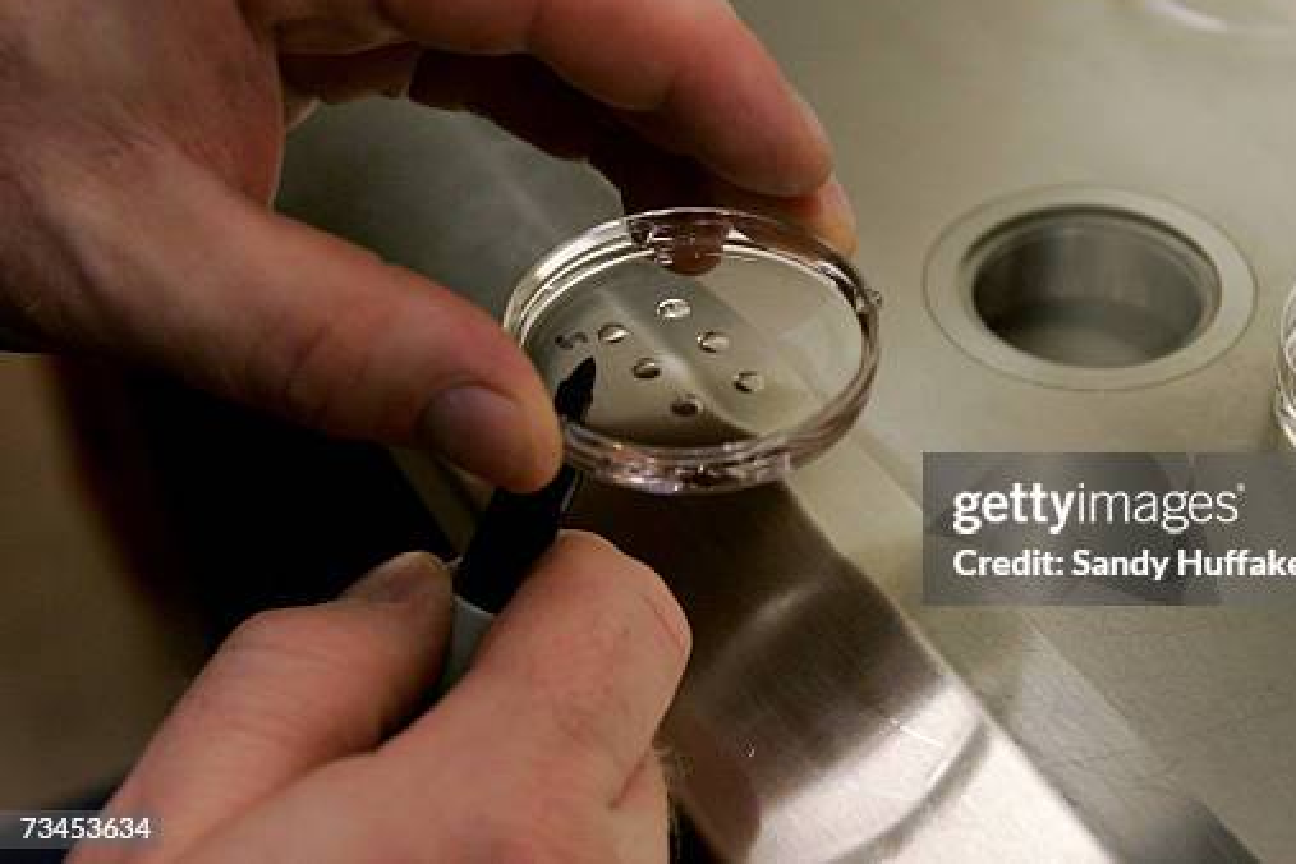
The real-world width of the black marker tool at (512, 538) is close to 0.4 in.
